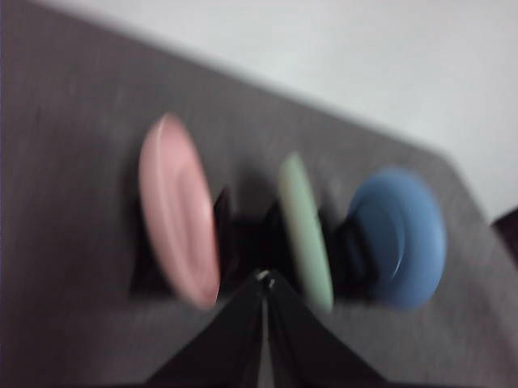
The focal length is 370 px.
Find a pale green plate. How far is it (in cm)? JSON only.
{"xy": [295, 196], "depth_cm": 38.6}
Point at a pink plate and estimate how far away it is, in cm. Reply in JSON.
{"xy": [167, 208], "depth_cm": 28.3}
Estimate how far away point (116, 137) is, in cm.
50.1
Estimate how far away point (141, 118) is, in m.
0.546
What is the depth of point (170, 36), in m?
0.691
